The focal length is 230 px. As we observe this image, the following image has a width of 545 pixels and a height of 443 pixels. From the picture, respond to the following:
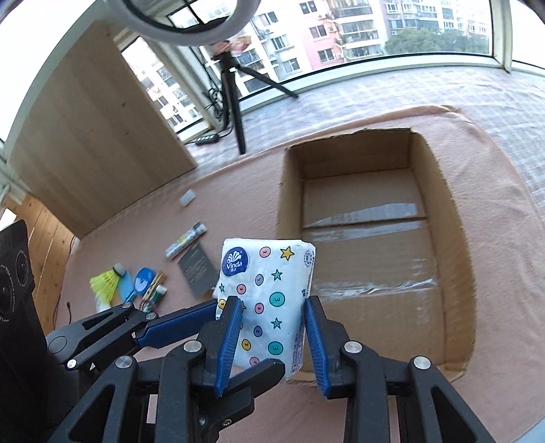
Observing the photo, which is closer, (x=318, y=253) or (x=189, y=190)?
(x=318, y=253)

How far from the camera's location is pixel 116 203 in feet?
1.681

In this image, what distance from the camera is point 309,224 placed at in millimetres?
281

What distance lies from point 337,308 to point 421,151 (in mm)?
201

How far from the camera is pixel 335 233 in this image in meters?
0.263

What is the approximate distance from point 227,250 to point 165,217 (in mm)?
339

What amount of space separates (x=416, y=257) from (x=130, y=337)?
10.20 inches

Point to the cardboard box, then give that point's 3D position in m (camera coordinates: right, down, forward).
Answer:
(350,158), at (0.099, -0.081, 0.278)

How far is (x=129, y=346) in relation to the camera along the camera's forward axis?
4.04 inches

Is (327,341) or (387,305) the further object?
(387,305)

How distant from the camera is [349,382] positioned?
0.196 feet

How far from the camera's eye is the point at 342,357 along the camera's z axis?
0.070 meters

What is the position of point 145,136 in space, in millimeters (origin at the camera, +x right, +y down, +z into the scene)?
(-255, -177, 400)

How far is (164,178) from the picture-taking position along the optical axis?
47.8 cm

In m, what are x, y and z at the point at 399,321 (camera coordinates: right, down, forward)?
(0.123, 0.093, 0.185)

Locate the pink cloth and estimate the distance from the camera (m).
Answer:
[233,192], 0.372 m

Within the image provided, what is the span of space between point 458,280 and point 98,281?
534 mm

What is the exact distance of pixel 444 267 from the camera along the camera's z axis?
18.0 cm

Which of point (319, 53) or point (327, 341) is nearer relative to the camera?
point (327, 341)
